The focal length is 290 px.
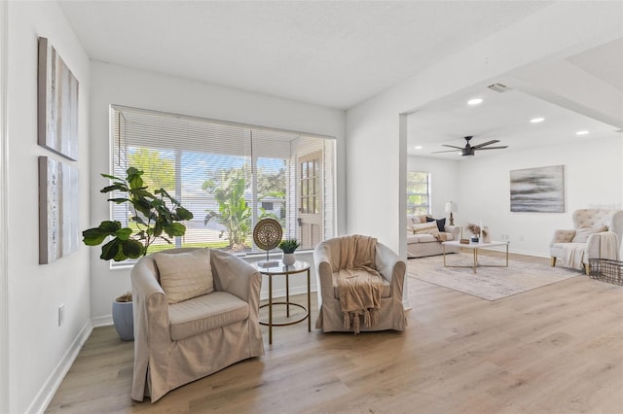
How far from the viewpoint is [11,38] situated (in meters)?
1.42

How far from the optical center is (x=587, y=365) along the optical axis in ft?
6.85

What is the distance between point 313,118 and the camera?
389 centimetres

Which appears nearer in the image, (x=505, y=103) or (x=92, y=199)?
(x=92, y=199)

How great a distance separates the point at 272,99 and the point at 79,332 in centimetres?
301

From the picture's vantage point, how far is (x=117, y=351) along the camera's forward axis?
2.32 meters

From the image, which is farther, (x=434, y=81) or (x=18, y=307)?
(x=434, y=81)

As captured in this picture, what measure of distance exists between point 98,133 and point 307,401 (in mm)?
2923

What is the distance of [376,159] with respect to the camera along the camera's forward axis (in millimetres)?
3525

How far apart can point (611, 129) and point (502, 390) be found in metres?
5.70

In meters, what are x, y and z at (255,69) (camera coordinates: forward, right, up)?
(2.90, -0.56, 1.37)

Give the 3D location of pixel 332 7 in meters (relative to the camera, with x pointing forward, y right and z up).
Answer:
(2.00, 0.14, 1.37)

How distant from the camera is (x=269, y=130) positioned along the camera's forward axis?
3604 millimetres

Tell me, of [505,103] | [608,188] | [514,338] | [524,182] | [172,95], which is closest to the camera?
[514,338]

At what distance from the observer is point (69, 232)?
2092mm

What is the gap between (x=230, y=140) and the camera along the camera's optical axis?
11.3 ft

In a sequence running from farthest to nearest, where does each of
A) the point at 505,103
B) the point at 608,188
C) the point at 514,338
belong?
the point at 608,188 > the point at 505,103 > the point at 514,338

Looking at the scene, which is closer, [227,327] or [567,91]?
[227,327]

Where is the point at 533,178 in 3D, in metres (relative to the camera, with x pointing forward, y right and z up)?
(6.62, 5.06, 0.65)

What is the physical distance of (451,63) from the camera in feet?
8.71

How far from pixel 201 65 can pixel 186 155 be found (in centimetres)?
94

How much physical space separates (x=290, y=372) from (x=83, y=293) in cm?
195

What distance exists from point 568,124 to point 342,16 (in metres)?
4.81
